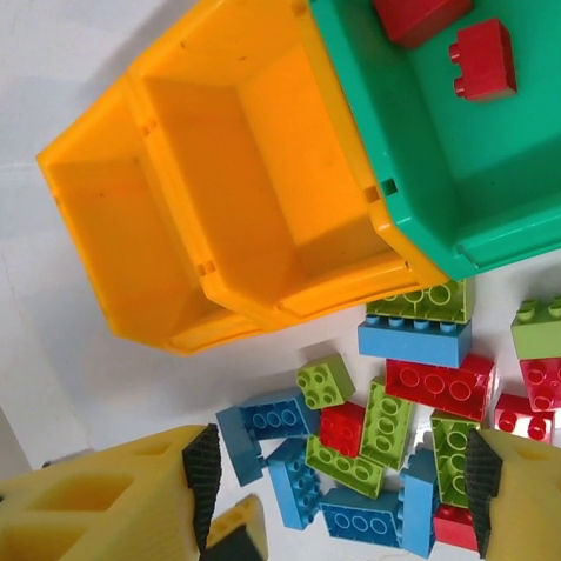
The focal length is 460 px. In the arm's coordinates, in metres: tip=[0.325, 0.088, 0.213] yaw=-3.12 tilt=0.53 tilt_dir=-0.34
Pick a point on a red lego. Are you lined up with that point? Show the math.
Red lego: pixel (483, 53)
Where the gripper would land: (500, 269)
Offset right in the image ≈ -0.019 m
Offset up in the image ≈ 0.102 m
Image right, in the arm's axes = (cos(yaw), sin(yaw)) = (cos(-3.12), sin(-3.12)) = (-1.000, -0.022)
Image up, in the arm's axes = (-sin(yaw), cos(yaw)) = (0.022, -1.000)
Move = offset right · image right + offset up · image up = -0.019 · (-1.000, -0.022) + 0.102 · (0.022, -1.000) = (0.021, -0.102) m
Goal = tip + move = (0.325, 0.088) + (0.021, -0.102) = (0.346, -0.014) m
Distance to move = √(0.021² + (-0.102)²) = 0.104 m
Lined up (within 0.02 m)? 0.104 ≥ 0.02, so no
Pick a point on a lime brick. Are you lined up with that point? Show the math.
Lime brick: pixel (546, 329)
Where the gripper would land: (500, 269)
Offset right in the image ≈ 0.024 m
Offset up in the image ≈ -0.031 m
Image right, in the arm's axes = (cos(yaw), sin(yaw)) = (cos(-3.12), sin(-3.12)) = (-1.000, -0.022)
Image up, in the arm's axes = (-sin(yaw), cos(yaw)) = (0.022, -1.000)
Move = offset right · image right + offset up · image up = 0.024 · (-1.000, -0.022) + (-0.031) · (0.022, -1.000) = (-0.025, 0.030) m
Goal = tip + move = (0.325, 0.088) + (-0.025, 0.030) = (0.300, 0.118) m
Distance to move = √((-0.025)² + 0.030²) = 0.039 m
Lined up (within 0.02 m)? 0.039 ≥ 0.02, so no
